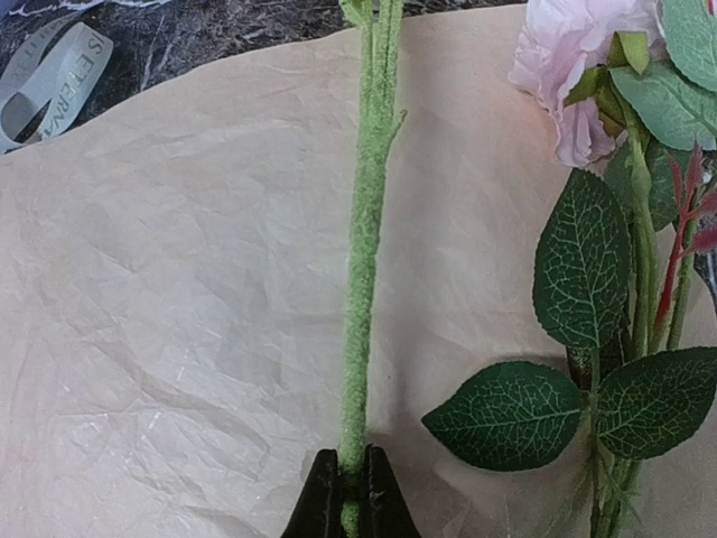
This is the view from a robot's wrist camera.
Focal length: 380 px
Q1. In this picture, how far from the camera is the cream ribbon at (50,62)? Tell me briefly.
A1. Looks like 0.151 m.

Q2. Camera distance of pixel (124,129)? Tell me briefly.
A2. Looks like 0.142 m.

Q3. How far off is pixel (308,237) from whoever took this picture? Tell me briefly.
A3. Maybe 0.120 m.

